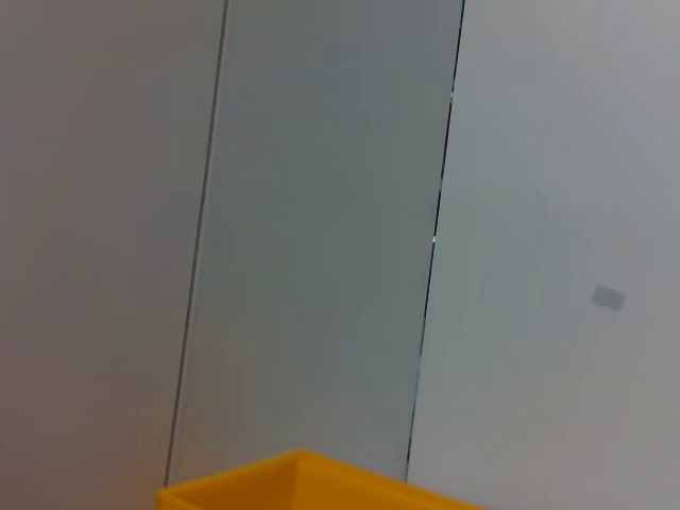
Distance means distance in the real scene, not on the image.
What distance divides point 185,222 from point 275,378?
0.170m

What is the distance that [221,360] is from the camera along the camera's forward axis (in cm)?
47.3

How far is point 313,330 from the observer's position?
57.6 cm

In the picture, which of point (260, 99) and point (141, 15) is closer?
point (141, 15)

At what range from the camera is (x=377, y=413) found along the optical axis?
0.707m

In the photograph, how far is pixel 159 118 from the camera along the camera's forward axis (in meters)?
0.400

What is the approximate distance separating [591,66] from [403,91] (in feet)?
0.717

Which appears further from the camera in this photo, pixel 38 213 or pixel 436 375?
pixel 436 375

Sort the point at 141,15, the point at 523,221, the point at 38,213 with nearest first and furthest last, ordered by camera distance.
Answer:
the point at 38,213 → the point at 141,15 → the point at 523,221

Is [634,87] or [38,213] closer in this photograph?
[38,213]

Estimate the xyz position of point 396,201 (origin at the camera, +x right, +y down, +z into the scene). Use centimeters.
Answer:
(6.9, -6.1, 69.3)

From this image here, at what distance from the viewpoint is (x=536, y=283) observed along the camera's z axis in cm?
73.4

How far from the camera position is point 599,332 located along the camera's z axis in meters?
0.701

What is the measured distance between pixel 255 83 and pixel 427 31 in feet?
1.029

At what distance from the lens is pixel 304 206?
1.787 ft

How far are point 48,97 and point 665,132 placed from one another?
60.5 cm

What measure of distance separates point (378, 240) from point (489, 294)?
0.573 feet

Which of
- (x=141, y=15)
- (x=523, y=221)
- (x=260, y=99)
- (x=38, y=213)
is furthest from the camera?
(x=523, y=221)

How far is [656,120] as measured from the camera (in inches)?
27.08

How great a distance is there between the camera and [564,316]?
71.8cm

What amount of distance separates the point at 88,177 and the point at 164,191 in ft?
0.183

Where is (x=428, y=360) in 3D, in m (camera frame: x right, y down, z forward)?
(0.117, 0.125, 0.787)

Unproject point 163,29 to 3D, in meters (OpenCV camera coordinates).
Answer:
(-0.103, -0.139, 0.396)
